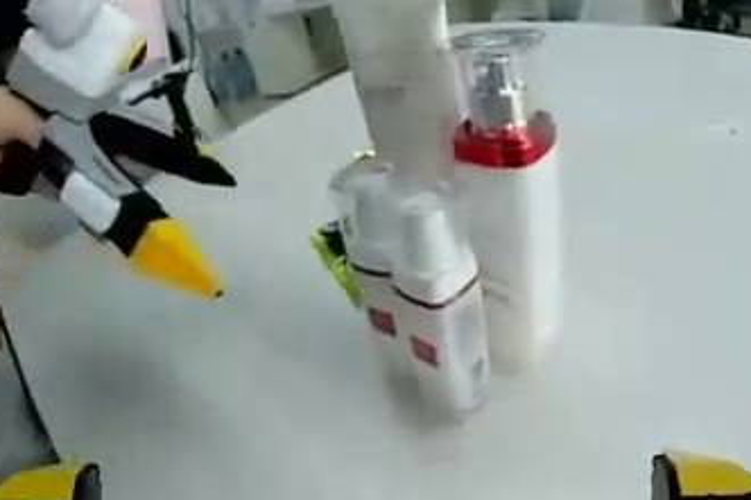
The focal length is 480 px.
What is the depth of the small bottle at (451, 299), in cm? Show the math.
Real size ≈ 3.2 cm
Endpoints: (401, 307), (480, 296)
Size in pixels = sqrt((480 - 401)^2 + (307 - 296)^2) = 80 px
Distance from the camera = focal length * real size / size in pixels = 480 * 3.2 / 80 = 19.2 cm
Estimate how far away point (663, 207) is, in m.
0.33
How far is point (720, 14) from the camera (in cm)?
230.3
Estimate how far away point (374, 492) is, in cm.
20.6
